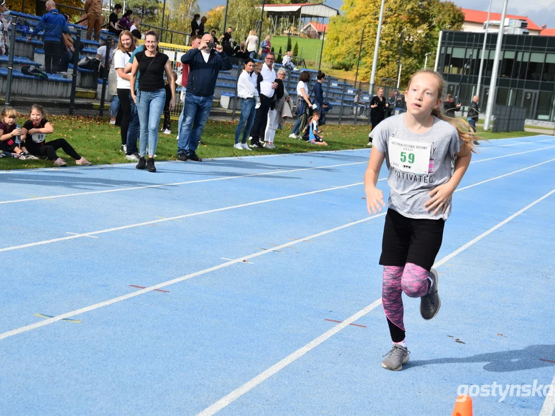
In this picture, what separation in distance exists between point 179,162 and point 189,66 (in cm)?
178

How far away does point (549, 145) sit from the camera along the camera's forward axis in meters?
41.3

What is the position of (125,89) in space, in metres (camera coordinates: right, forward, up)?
(-2.79, 13.91, 2.17)

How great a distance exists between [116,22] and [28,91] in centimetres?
630

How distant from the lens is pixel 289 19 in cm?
4978

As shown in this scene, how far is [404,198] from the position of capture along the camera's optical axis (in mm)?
4551

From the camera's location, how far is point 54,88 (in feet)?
60.9

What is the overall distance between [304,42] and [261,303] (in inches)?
2306

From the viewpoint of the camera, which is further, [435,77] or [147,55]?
[147,55]

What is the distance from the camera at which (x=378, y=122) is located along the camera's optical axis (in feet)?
86.9

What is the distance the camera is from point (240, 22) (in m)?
52.3

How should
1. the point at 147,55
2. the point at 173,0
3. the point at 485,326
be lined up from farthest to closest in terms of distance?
the point at 173,0, the point at 147,55, the point at 485,326

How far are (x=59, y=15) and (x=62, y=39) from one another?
581 mm

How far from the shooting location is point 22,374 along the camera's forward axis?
157 inches

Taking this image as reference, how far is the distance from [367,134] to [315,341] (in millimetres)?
24639

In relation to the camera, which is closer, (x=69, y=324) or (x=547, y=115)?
(x=69, y=324)

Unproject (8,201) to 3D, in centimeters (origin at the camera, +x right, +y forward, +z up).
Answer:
(-307, 869, 8)

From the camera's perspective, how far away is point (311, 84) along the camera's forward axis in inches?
1290

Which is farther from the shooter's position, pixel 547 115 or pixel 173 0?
pixel 547 115

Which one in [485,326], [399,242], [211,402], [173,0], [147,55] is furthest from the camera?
[173,0]

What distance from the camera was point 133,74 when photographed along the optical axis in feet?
40.5

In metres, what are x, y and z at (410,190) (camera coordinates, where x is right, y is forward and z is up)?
(0.80, 4.55, 0.11)

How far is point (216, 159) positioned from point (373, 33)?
6334 centimetres
